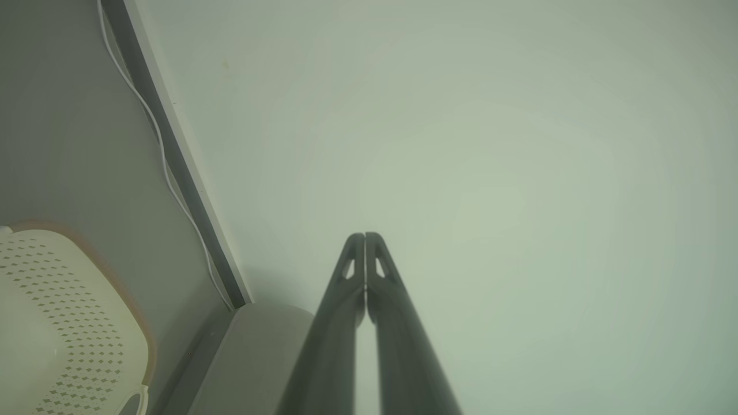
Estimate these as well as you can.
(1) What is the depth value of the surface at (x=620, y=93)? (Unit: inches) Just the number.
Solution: 21.5
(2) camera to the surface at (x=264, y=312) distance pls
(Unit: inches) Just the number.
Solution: 29.5
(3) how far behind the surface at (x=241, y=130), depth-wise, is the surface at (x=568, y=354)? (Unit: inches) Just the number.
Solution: 12.7
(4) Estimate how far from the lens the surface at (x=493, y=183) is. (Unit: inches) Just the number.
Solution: 26.2
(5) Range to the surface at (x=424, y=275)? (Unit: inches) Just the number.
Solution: 32.6
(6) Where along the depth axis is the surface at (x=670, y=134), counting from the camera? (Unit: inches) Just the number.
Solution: 22.7
